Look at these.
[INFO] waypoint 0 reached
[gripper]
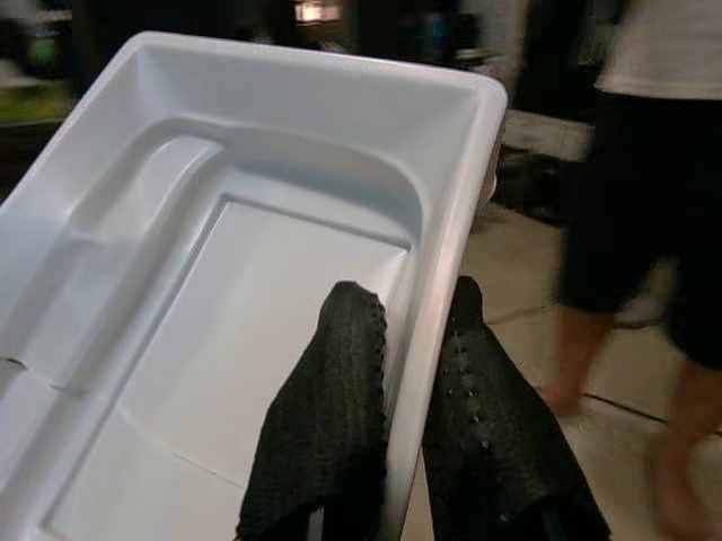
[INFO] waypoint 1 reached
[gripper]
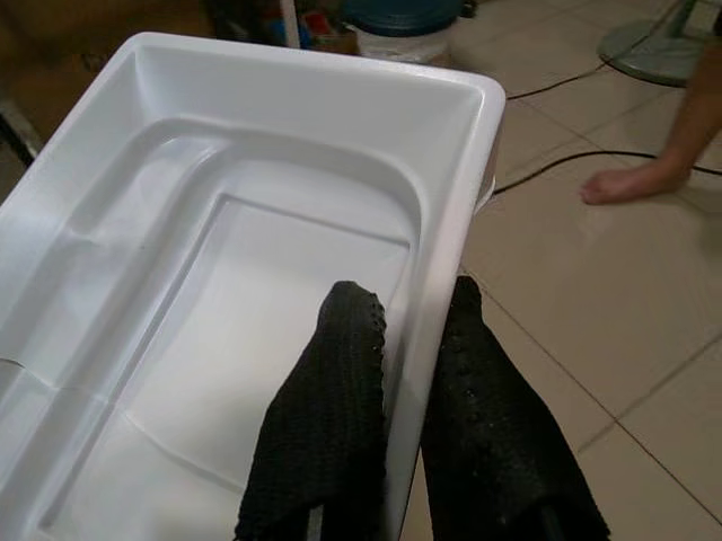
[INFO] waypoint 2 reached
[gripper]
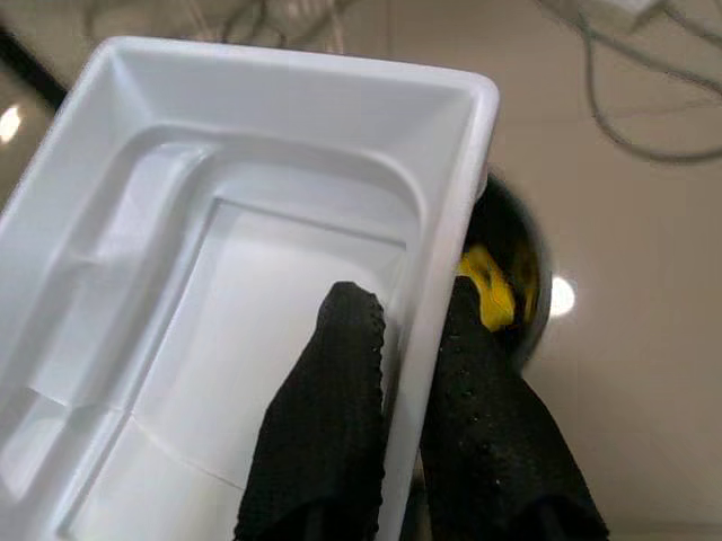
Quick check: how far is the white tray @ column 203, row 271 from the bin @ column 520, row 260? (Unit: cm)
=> About 28.6cm
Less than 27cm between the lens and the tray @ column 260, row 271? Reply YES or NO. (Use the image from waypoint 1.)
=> YES
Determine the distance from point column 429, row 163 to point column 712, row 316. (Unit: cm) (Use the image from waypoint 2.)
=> About 57.1cm
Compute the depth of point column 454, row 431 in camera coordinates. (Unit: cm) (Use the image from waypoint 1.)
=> About 6.2cm
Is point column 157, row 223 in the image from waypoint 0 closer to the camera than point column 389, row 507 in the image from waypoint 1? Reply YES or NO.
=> NO
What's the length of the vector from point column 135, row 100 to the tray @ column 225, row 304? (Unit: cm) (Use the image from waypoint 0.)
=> About 6.6cm
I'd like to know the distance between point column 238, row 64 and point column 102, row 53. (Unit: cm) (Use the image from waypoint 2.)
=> About 3.7cm
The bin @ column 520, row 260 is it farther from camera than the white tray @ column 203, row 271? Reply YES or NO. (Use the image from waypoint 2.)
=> YES
